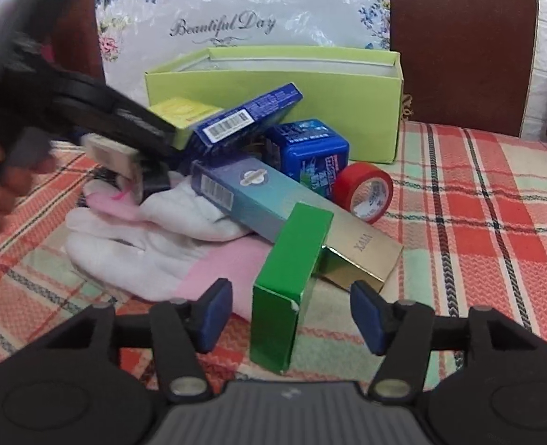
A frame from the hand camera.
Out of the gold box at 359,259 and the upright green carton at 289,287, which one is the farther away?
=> The gold box
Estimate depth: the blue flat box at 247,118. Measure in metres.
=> 0.237 metres
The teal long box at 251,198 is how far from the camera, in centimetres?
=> 20.8 centimetres
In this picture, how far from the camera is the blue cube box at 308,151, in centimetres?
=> 25.1 centimetres
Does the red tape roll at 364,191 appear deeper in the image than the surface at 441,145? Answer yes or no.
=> No
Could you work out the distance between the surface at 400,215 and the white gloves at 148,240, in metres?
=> 0.188 metres
